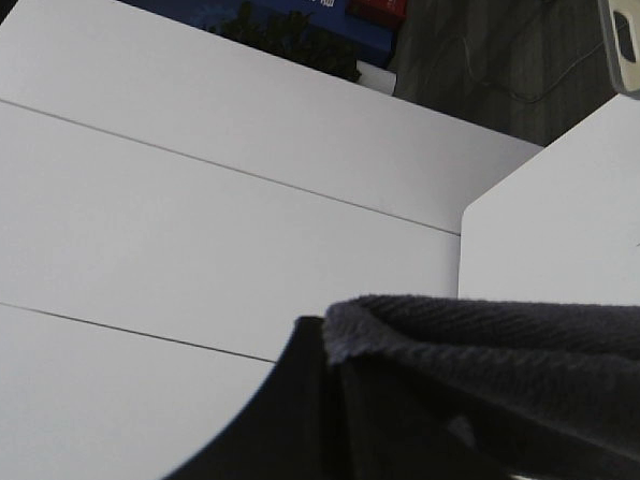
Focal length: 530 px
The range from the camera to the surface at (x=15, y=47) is 123.3 centimetres.
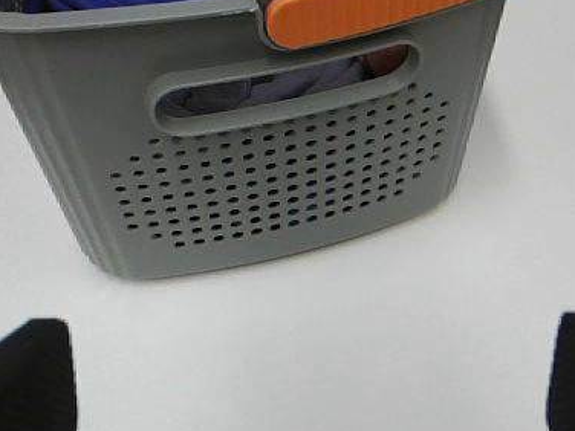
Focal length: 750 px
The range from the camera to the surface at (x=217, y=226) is 39.4 centimetres.
